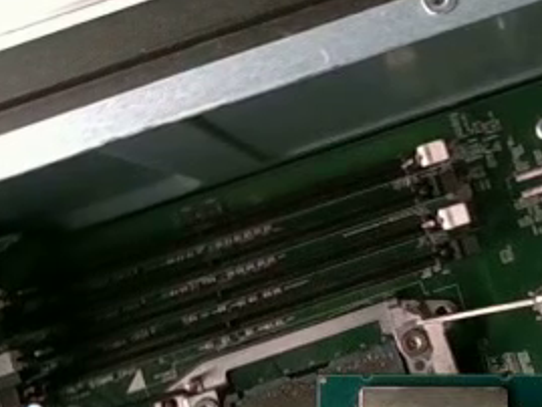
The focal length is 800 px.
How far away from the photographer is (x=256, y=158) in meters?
0.245

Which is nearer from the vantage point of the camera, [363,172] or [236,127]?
[236,127]

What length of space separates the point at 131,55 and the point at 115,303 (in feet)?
0.548

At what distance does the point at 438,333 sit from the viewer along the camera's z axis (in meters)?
0.252

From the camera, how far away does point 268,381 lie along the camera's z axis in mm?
264

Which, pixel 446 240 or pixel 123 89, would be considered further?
pixel 446 240

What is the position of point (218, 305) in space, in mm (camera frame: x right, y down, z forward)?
(-16, 33, 268)

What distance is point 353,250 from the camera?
0.855 ft

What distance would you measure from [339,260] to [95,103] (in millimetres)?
153

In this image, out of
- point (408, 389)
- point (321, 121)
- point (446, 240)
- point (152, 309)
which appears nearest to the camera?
point (408, 389)

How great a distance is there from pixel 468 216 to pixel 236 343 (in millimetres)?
86

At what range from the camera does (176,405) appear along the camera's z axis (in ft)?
0.884

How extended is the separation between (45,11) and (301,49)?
218mm

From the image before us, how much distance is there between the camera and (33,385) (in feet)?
0.890

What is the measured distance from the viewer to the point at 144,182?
0.255 metres

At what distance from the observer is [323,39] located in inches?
4.52

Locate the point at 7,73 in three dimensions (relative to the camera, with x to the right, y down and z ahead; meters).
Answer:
(-0.039, -0.019, 0.123)

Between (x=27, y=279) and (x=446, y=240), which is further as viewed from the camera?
(x=27, y=279)

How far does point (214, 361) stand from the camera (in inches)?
10.55

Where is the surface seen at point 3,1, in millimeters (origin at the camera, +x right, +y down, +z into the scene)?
(-100, -77, 311)

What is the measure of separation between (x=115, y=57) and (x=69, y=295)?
0.171m

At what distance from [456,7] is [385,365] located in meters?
0.165

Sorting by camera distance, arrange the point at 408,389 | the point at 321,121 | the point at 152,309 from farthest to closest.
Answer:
the point at 152,309 → the point at 321,121 → the point at 408,389
